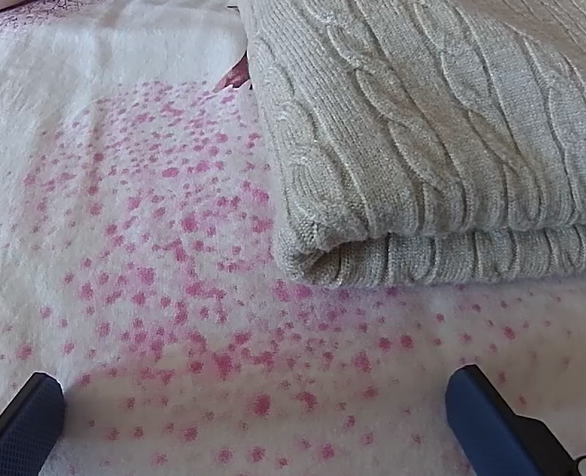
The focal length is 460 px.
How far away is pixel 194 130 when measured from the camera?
0.170 m

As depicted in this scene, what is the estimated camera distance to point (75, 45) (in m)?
0.210

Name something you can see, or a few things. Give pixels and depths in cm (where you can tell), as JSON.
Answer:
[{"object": "grey cable-knit sweater", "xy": [481, 111]}, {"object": "pink bed sheet", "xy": [34, 223], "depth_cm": 14.1}]

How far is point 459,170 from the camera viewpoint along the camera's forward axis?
0.111 meters

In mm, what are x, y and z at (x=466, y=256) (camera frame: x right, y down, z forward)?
(52, 5, 131)

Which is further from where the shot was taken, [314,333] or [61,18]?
[61,18]

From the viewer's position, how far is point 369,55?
0.121 meters

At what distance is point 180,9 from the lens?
228 millimetres

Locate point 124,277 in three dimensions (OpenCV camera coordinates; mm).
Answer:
(-50, 12, 131)

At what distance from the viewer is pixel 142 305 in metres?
0.125

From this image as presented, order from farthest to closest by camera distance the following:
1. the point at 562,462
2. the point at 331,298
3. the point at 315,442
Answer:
the point at 331,298, the point at 315,442, the point at 562,462

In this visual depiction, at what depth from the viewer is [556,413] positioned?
10.6cm

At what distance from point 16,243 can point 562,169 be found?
17.3 cm

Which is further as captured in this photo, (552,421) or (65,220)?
(65,220)

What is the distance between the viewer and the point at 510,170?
0.377 ft

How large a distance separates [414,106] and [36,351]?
125mm

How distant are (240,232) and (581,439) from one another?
0.392ft

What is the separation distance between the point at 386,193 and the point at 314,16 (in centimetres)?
6.0
